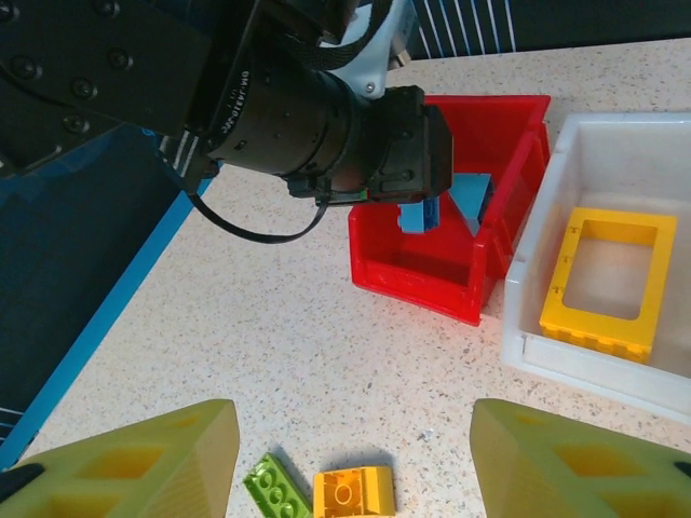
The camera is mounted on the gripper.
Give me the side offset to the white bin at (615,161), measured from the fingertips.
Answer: 196 millimetres to the right to line up with the white bin at (615,161).
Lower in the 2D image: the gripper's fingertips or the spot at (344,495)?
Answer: In the 2D image, the spot at (344,495) appears lower than the gripper's fingertips.
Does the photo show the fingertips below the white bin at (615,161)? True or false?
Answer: True.
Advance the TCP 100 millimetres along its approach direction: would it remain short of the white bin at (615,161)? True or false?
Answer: true
